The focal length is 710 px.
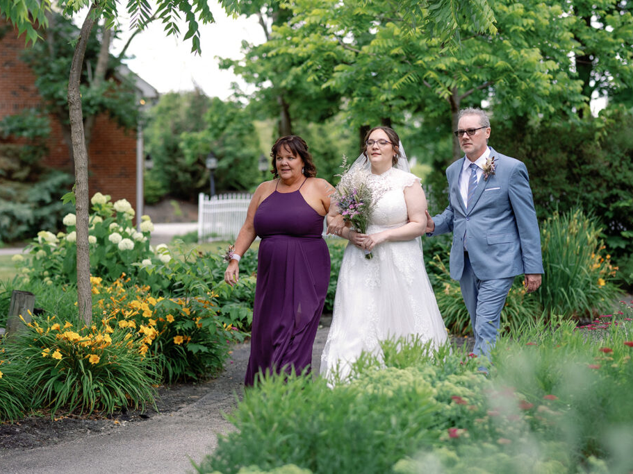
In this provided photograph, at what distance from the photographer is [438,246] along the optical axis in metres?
9.95

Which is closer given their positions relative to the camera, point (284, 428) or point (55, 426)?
point (284, 428)

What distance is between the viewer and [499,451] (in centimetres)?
266

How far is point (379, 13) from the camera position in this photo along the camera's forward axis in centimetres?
1024

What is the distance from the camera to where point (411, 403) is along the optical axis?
2.75 m

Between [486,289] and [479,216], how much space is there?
500 millimetres

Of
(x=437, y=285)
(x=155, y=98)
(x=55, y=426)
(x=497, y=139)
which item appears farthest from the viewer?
(x=155, y=98)

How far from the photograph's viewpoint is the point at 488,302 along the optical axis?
15.8 feet

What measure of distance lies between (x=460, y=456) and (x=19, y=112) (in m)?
21.8

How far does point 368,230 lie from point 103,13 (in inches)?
95.7

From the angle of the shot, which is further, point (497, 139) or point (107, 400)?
point (497, 139)

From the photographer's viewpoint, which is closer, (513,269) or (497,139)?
(513,269)

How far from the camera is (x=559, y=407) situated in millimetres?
2842

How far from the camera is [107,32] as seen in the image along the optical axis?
20.3m

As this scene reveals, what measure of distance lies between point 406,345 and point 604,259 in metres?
6.38

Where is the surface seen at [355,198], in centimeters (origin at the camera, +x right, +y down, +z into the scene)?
(26, -26, 479)

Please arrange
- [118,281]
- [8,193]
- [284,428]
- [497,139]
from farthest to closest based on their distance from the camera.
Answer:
[8,193]
[497,139]
[118,281]
[284,428]

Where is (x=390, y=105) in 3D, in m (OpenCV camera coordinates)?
(1.38, -2.45, 13.22)

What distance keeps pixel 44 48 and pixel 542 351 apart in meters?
20.5

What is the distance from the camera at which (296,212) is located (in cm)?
503

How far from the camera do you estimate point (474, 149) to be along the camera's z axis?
4.94 m

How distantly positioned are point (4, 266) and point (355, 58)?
339 inches

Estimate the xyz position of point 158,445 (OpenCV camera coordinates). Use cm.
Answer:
(-101, 133, 451)
